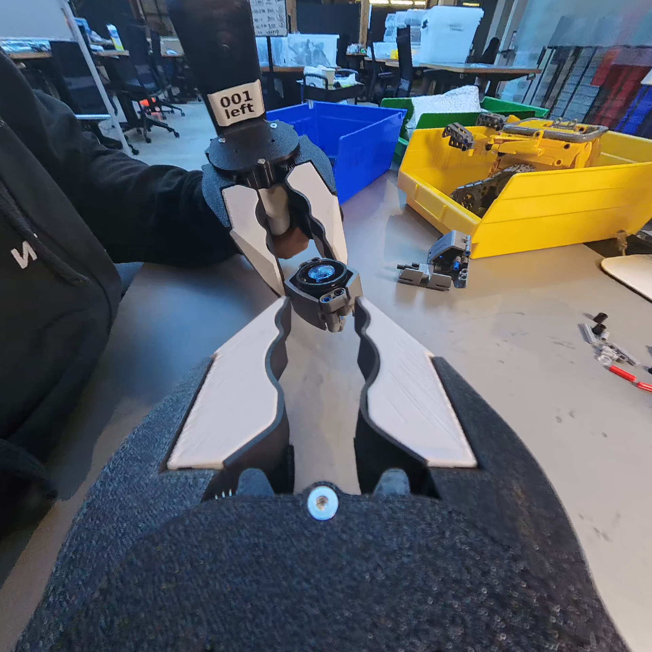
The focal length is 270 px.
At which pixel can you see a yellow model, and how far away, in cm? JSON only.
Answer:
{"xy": [546, 211], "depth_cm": 31.0}

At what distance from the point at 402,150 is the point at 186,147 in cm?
374.1

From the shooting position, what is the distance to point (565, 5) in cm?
363.2

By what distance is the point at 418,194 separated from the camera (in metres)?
0.399

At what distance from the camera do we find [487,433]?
6.9 cm

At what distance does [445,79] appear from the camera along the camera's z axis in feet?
9.656

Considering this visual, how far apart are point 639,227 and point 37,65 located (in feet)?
12.909

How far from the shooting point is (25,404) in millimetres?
158

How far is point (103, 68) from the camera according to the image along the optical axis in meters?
3.033

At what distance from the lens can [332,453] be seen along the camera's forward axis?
179 millimetres

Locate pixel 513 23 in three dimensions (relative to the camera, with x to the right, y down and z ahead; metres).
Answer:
(2.932, -4.735, 4.283)

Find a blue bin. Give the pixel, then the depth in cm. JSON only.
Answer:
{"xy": [352, 141], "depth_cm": 39.2}

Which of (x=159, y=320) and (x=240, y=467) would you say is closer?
(x=240, y=467)

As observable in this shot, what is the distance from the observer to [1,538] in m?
0.144

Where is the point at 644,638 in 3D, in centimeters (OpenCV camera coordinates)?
(14.3, 14.0, 12.3)

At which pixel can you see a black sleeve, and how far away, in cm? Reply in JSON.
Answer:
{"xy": [141, 211], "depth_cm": 30.1}

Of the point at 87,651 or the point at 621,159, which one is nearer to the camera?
the point at 87,651

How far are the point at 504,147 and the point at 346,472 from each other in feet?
1.378

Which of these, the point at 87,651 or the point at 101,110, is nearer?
the point at 87,651

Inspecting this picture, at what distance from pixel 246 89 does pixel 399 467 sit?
257 mm

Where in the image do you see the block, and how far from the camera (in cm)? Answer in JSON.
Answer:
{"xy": [323, 286], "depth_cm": 14.6}
